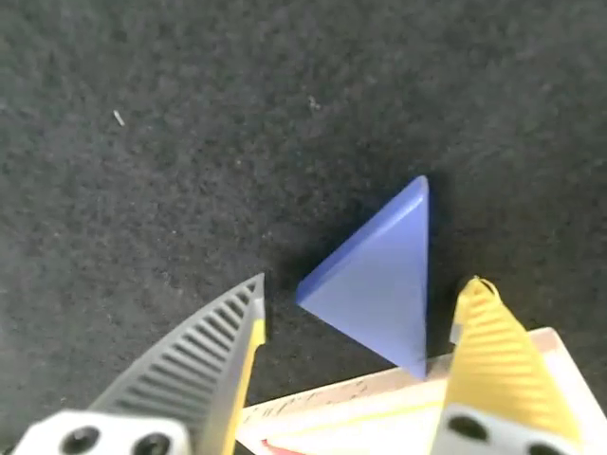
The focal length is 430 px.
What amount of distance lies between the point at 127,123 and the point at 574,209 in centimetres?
10.3

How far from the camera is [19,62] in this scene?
0.322ft

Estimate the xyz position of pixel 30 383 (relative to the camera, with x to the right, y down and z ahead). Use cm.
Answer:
(-11.7, 7.2, 19.3)

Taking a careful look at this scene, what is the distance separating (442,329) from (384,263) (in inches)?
1.28

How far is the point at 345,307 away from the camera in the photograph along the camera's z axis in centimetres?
12.2

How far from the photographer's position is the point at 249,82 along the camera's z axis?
3.54 inches

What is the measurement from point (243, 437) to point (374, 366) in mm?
70

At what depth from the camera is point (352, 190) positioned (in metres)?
0.103

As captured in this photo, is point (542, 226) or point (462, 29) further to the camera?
point (542, 226)

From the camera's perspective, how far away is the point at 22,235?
0.135m

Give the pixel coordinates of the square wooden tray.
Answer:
(360, 391)

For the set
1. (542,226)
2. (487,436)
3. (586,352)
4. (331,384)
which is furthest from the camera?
(331,384)

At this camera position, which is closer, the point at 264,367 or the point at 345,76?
the point at 345,76

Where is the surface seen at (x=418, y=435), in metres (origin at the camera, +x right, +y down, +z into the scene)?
(0.044, 0.075, 0.153)

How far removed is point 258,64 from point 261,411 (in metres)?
0.132

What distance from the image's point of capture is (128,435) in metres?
0.071

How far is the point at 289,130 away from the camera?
95 millimetres

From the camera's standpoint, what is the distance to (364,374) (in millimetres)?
147
